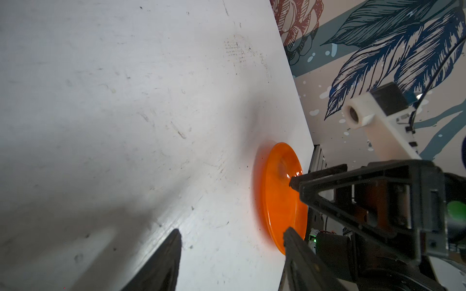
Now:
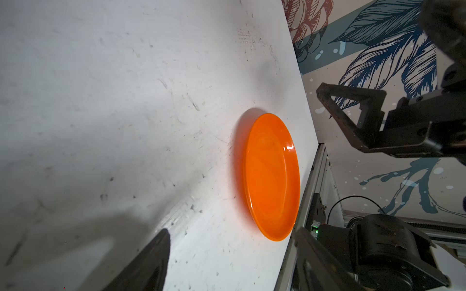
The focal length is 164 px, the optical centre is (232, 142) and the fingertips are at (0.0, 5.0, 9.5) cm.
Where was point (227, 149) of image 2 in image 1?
[217, 173]
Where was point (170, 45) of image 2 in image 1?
[150, 73]
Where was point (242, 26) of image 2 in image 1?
[230, 38]
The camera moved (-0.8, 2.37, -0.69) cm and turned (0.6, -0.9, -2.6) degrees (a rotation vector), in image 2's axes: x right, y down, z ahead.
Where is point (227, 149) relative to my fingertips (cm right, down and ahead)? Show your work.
In image 1: (217, 173)
Lens distortion: small
Corrected for the turn = (217, 173) rotated by (-0.6, 0.9, 2.6) degrees = (218, 174)
Parallax in y = 174 - 149 = 25 px
Pixels from centre = 174 - 142 = 32 px
Depth = (focal length × move down - pixels from centre × move ahead) / parallax = (164 × 2.37 - 32 × (-0.69)) / 25 = (388.68 - (-22.08)) / 25 = 410.76 / 25 = 16.4 cm
Right of the camera = (x - centre x) × depth / focal length = (227 - 232) × 16.4 / 164 = -0.5 cm
Down from the camera = (y - centre y) × depth / focal length = (149 - 142) × 16.4 / 164 = 0.7 cm
From the fingertips = (right, down, depth) - fingertips = (-0.5, 0.7, 16.4) - (0.0, 5.0, 9.5) = (-0.5, -4.3, 6.9) cm
Between the fingers? no
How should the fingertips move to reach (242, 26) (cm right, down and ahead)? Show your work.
In image 1: (230, 38)
Lens distortion: small
Corrected for the turn = (230, 38) rotated by (-0.6, 0.9, 2.6) degrees = (237, 40)
Parallax in y = 40 - 26 = 14 px
Pixels from centre = 40 - 142 = -102 px
Depth = (focal length × move down - pixels from centre × move ahead) / parallax = (164 × 2.37 - (-102) × (-0.69)) / 14 = (388.68 - 70.38) / 14 = 318.3 / 14 = 22.7 cm
Right of the camera ≈ 1.5 cm
Down from the camera ≈ -15.0 cm
From the fingertips = (right, down, depth) - fingertips = (1.5, -15.0, 22.7) - (0.0, 5.0, 9.5) = (1.5, -20.0, 13.2) cm
Between the fingers? no
